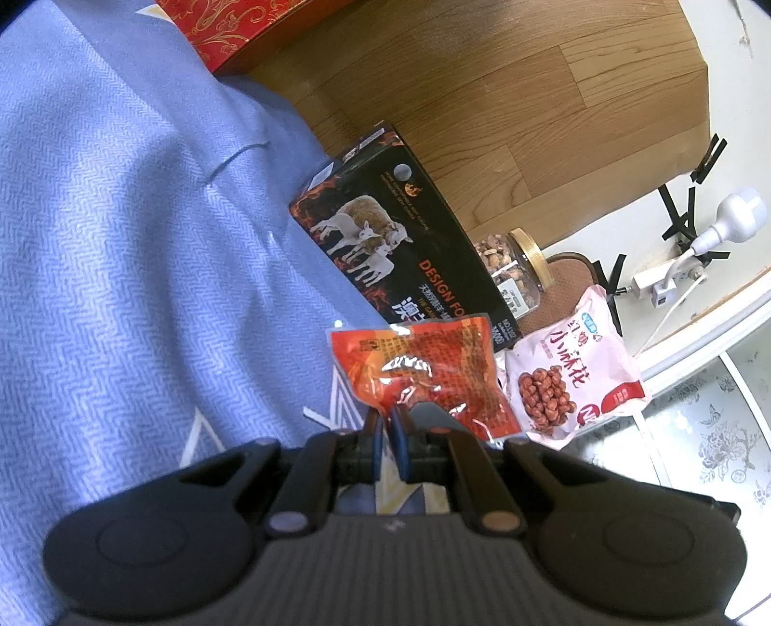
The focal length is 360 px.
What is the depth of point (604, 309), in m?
0.505
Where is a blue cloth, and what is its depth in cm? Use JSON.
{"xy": [167, 301], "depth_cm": 10.1}
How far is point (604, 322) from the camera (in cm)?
49.8
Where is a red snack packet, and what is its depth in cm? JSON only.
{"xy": [443, 364], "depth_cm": 17.4}
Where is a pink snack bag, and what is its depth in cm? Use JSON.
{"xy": [571, 374], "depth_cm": 50.8}
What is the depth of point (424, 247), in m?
0.235
